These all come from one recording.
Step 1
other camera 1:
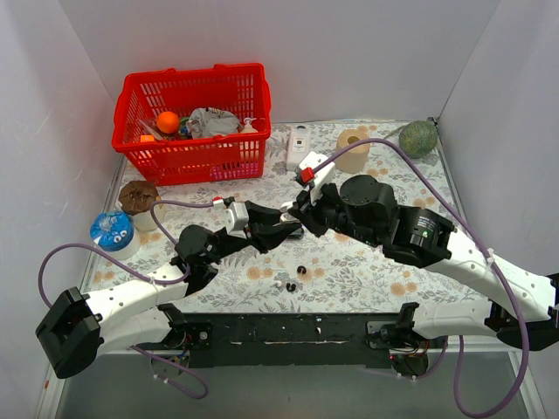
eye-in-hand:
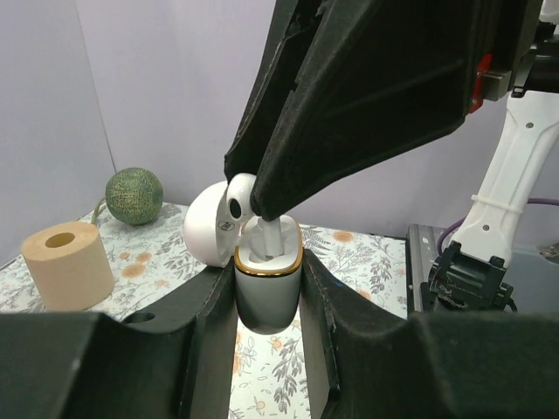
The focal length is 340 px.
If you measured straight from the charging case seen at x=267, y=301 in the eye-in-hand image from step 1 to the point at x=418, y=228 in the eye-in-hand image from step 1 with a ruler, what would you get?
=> around 69.9 cm
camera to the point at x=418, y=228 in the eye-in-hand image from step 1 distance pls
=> around 73.1 cm
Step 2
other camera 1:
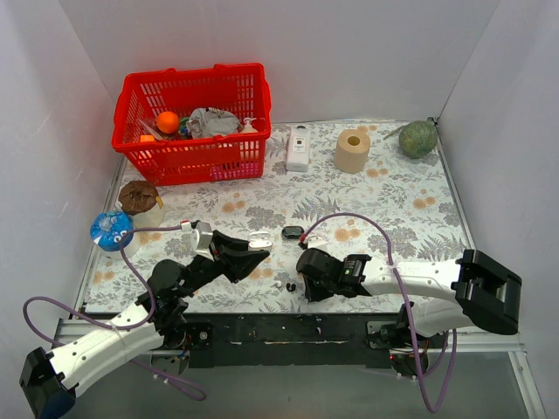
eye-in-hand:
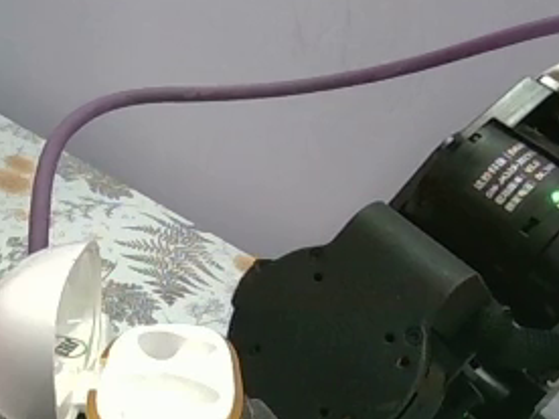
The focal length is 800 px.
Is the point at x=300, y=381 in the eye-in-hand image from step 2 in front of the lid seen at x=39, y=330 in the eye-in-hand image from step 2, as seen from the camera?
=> no
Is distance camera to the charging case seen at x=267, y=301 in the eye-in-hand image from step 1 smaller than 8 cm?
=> no
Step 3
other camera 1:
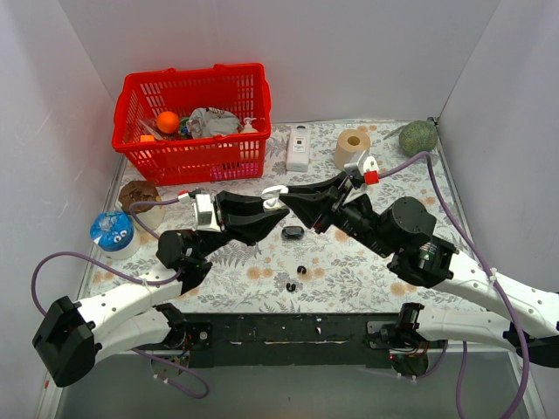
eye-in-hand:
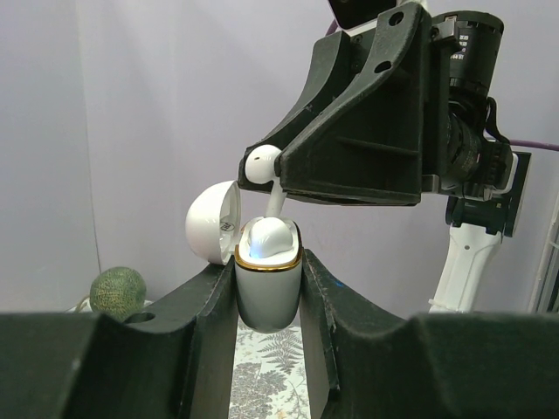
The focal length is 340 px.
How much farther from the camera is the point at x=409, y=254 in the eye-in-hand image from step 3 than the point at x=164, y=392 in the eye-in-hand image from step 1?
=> 66.6 cm
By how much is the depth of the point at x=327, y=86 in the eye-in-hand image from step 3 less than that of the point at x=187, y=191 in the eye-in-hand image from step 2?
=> 64.4 cm
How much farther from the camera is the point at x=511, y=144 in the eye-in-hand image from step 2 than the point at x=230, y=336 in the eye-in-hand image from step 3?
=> 17.8 cm
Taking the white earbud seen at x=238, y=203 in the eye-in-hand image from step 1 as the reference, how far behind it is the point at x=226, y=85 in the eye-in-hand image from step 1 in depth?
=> around 59.5 cm
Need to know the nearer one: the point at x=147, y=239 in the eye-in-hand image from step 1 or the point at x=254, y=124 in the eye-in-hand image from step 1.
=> the point at x=254, y=124 in the eye-in-hand image from step 1
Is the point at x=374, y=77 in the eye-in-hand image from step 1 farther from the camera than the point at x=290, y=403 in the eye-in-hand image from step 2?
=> no
